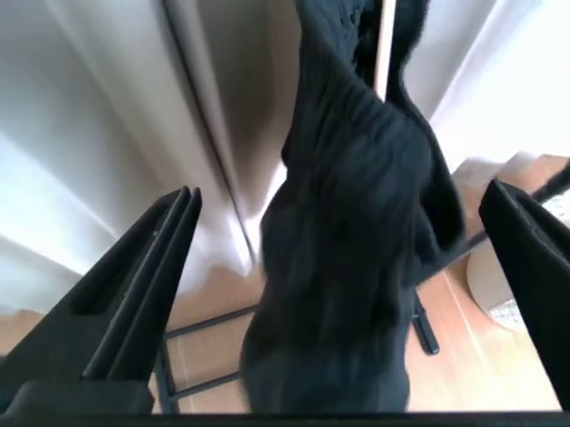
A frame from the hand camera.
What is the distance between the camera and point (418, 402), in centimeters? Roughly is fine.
111

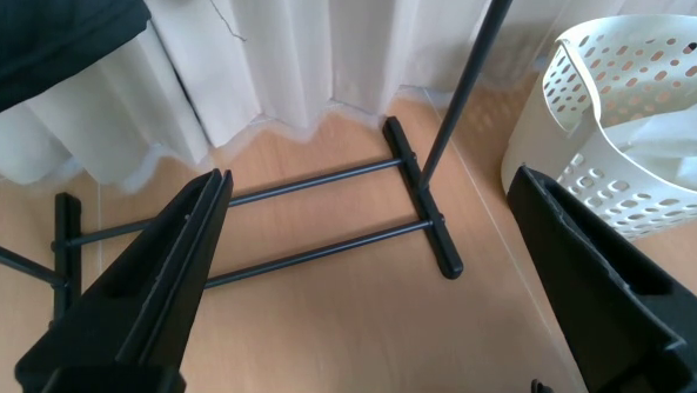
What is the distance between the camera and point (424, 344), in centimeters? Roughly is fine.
75

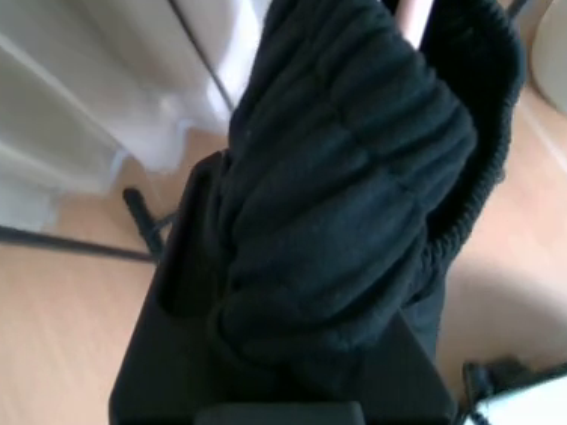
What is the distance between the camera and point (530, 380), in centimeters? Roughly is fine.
89

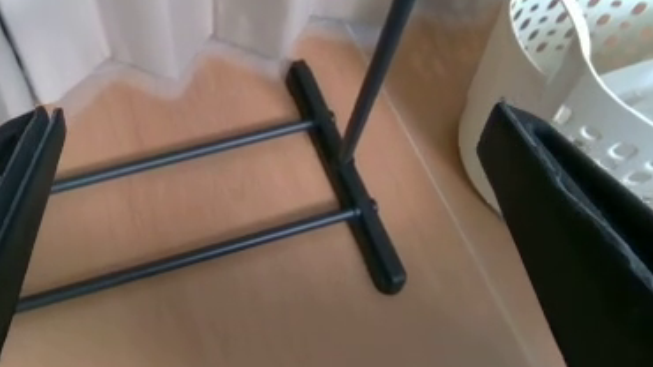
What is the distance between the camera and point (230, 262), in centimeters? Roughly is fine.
86

